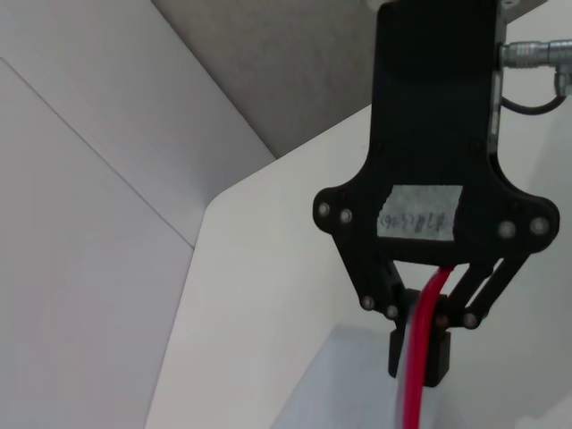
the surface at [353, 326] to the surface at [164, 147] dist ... 33.7 centimeters.
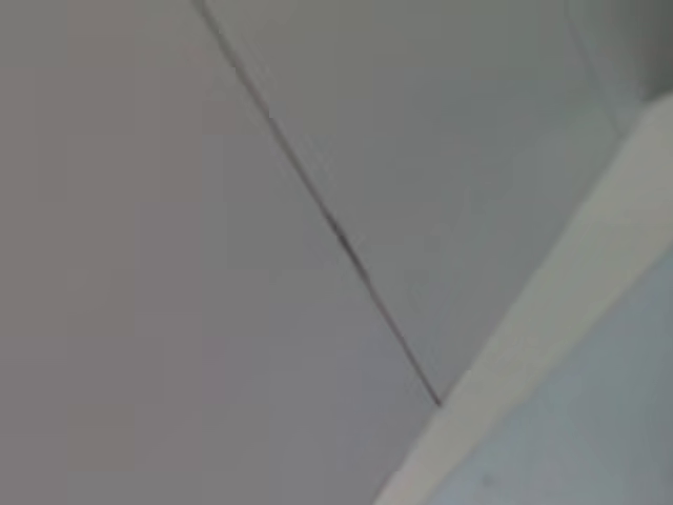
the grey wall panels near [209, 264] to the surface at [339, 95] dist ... 13.9 centimeters.
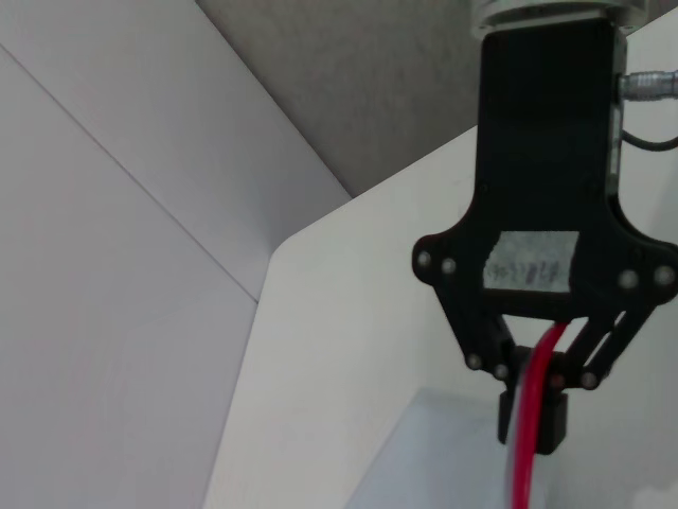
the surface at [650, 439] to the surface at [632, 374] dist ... 3.2 centimeters.
